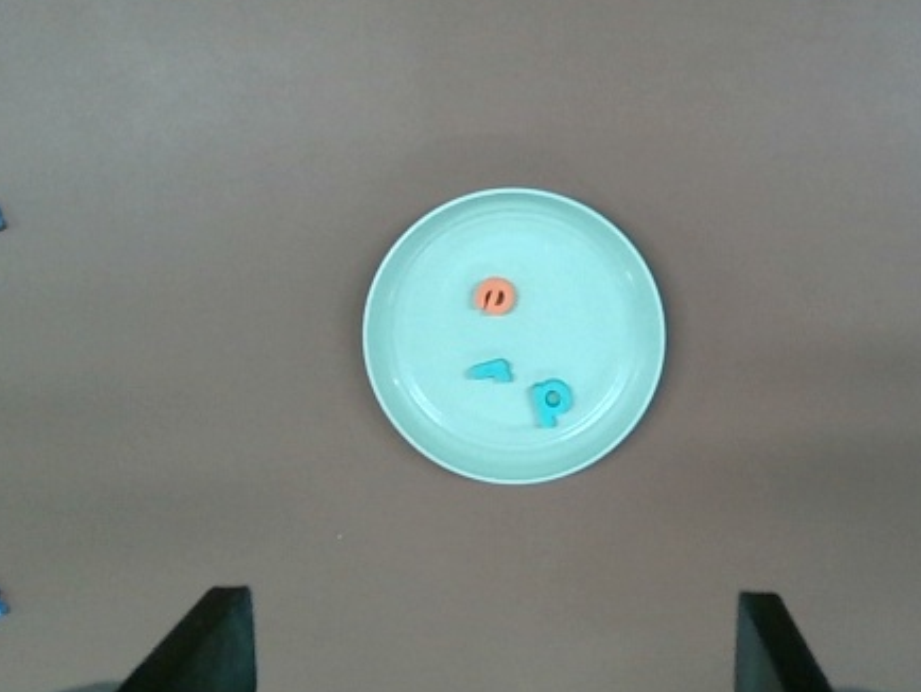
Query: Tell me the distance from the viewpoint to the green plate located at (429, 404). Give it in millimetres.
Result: about 566 millimetres
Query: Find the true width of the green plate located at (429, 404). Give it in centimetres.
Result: about 20.0 centimetres
